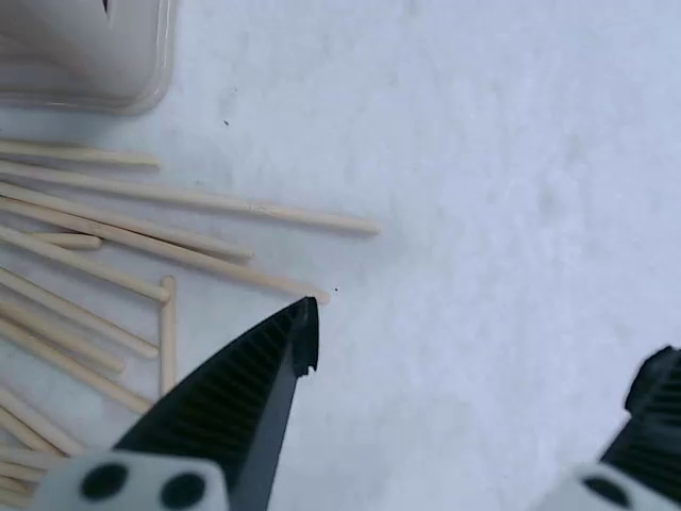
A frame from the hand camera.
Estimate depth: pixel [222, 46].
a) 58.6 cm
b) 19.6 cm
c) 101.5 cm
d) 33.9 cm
b)

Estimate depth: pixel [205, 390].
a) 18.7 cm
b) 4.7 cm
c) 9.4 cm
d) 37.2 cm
c)

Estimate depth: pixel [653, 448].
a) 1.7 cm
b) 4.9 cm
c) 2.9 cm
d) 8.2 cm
d)

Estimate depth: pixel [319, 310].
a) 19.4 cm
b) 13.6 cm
a)

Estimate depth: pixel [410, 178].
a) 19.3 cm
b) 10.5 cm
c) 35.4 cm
a)

